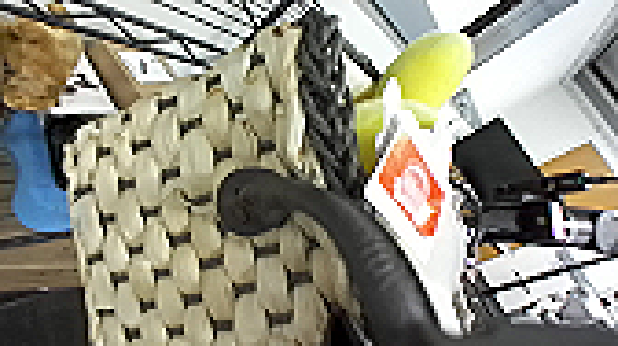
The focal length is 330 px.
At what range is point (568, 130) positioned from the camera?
3.367m

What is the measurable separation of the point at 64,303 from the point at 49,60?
654 mm

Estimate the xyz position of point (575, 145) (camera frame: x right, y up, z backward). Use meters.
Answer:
(2.760, 0.375, -3.332)

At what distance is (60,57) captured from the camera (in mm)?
480

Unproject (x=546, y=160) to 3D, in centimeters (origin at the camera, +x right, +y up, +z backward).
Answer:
(252.2, 23.1, -342.0)

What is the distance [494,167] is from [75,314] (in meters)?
1.941

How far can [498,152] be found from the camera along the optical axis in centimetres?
178.4

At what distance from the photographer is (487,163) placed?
1821mm

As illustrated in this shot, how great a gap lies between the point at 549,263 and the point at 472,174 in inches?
88.35

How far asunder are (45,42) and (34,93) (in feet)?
0.248

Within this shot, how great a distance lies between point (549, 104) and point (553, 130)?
27.9 cm

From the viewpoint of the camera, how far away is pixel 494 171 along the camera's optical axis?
180.5cm

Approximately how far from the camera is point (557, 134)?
11.151 ft

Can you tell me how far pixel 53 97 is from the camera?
18.92 inches

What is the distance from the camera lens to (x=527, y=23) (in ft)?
5.438

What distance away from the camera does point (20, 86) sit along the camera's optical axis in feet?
1.502

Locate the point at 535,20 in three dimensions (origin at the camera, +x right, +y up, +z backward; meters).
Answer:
(1.155, 0.812, -1.639)

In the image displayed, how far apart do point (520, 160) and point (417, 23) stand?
1075 mm
